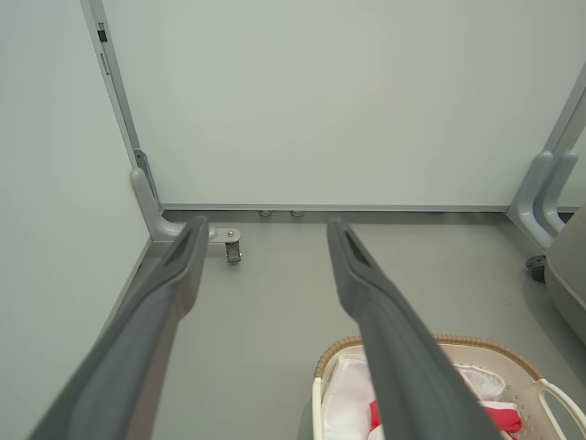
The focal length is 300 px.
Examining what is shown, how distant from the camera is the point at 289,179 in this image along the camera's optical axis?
28.82 inches

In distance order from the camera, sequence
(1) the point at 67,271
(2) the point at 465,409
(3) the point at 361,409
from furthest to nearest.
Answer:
(3) the point at 361,409, (1) the point at 67,271, (2) the point at 465,409

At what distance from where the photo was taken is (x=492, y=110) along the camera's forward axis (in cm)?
65.8

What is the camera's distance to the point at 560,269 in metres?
0.583

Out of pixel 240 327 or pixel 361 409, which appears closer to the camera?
pixel 361 409

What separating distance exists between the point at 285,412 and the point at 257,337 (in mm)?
136

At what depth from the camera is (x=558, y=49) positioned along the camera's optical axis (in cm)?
58.9

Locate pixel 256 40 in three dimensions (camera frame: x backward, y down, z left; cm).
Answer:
(-53.9, -33.7, 6.8)

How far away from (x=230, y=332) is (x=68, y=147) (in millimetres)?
424

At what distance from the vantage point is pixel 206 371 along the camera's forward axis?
1.696 feet

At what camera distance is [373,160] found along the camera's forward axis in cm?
71.3

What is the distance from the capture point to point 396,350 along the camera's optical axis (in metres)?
0.066

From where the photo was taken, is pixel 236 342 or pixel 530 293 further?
pixel 530 293

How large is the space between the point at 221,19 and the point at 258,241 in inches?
19.67

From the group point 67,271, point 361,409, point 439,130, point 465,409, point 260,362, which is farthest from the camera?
point 439,130

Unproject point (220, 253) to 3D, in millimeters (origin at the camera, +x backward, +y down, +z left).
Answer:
(-736, 85, 183)

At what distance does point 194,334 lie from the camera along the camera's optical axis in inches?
22.38

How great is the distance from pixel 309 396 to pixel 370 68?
1.986 ft

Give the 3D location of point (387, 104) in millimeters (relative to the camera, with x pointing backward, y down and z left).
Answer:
(-635, -241, -196)

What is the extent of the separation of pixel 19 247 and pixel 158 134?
1.333 feet

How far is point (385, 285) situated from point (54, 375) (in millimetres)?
482

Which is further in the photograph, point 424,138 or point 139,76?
point 424,138

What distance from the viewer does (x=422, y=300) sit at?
0.666 m
